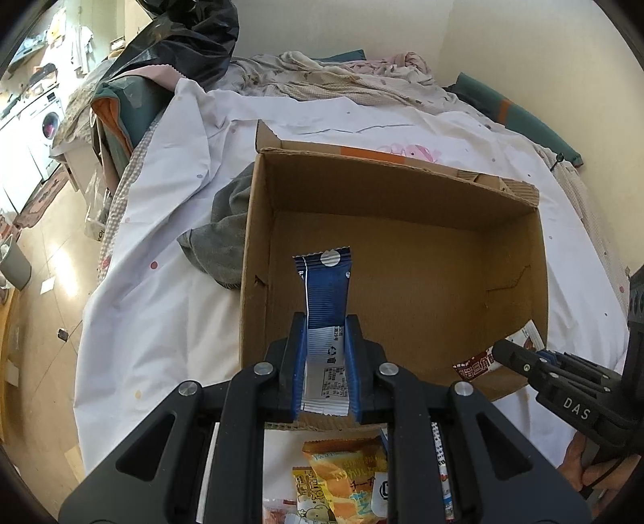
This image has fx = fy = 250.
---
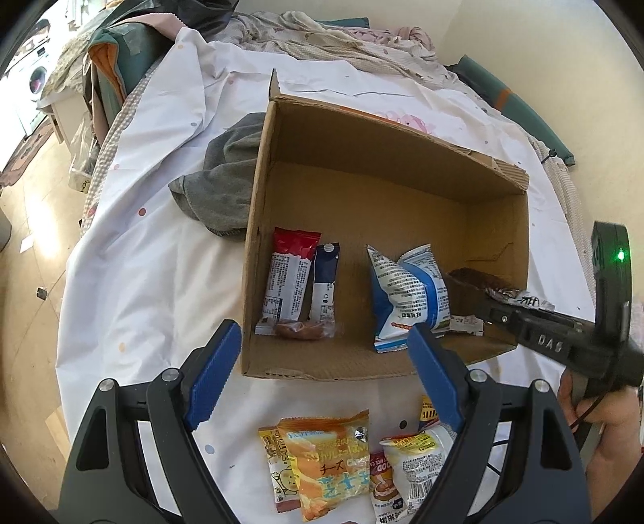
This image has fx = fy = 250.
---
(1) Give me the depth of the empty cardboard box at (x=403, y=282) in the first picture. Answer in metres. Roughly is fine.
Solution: Approximately 0.25 m
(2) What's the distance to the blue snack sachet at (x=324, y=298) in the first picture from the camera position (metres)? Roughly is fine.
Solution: Approximately 0.12 m
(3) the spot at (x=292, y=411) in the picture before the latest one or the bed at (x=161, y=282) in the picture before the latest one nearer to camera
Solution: The spot at (x=292, y=411) in the picture before the latest one
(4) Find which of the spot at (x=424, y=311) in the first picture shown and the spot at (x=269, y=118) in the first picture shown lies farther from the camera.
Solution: The spot at (x=269, y=118) in the first picture shown
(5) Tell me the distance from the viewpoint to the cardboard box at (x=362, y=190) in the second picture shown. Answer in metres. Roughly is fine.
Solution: Approximately 0.26 m
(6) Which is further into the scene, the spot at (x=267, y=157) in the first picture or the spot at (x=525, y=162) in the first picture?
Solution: The spot at (x=525, y=162) in the first picture
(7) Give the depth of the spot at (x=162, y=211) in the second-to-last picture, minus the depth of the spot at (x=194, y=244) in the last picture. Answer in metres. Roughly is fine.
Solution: 0.05 m
